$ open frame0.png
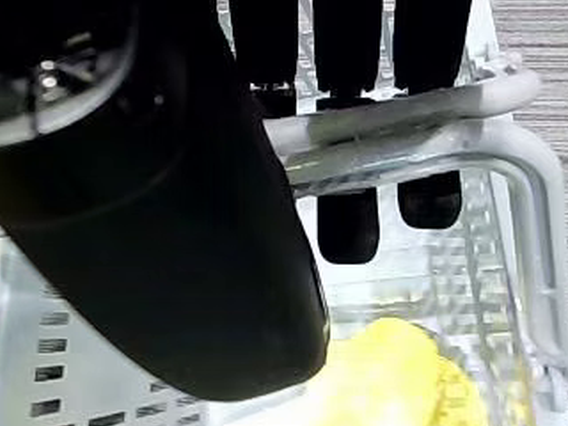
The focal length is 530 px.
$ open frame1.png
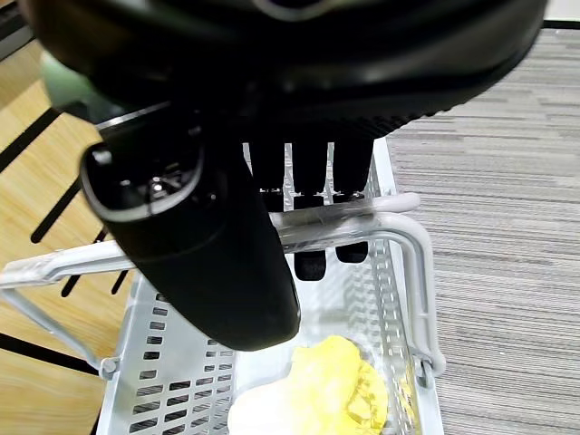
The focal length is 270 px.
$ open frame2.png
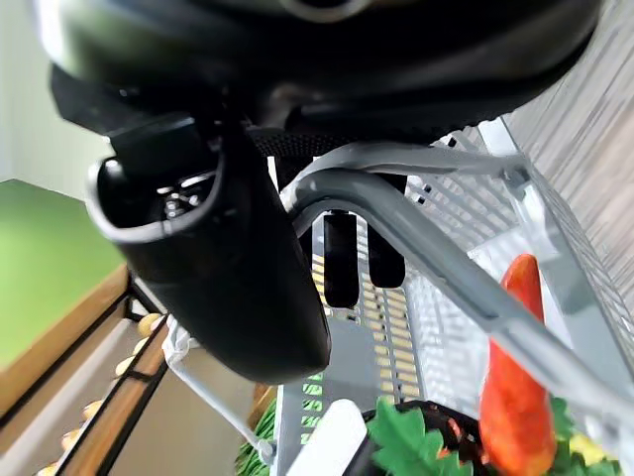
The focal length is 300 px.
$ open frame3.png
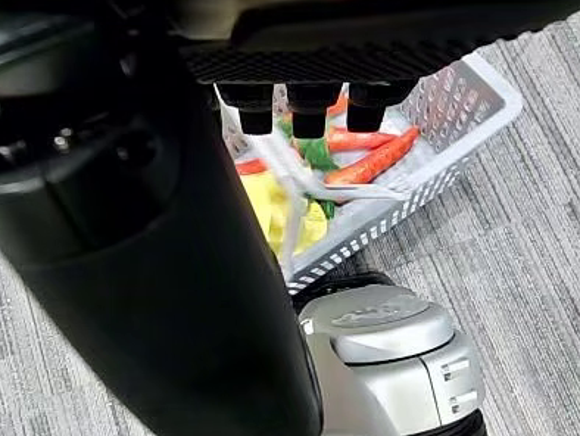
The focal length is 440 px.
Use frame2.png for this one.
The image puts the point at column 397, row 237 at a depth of 0.079 metres.
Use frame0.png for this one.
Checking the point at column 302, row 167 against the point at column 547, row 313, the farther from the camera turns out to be the point at column 547, row 313.
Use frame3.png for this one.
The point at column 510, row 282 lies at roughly 0.615 metres from the camera.
